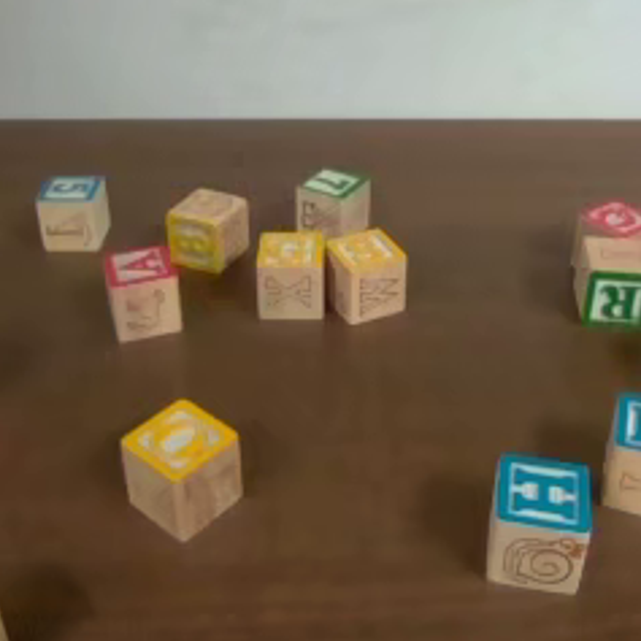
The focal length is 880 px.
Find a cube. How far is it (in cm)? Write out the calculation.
Pixel: (539, 523)
Endpoints: (532, 589), (549, 460)
Size in the image = √((549 - 532)² + (589 - 460)²) = 130 px
Physical size ≈ 4.2 cm
Distance from the camera = focal length × physical size / size in the image = 880 × 4.2 / 130 = 28.4 cm
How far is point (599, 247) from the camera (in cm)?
41.7
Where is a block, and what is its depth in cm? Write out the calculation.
Pixel: (177, 450)
Endpoints: (136, 504), (229, 430)
Size in the image = √((229 - 136)² + (504 - 430)²) = 119 px
Physical size ≈ 4.2 cm
Distance from the camera = focal length × physical size / size in the image = 880 × 4.2 / 119 = 31.1 cm
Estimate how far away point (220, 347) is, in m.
0.398
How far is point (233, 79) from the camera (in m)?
0.613
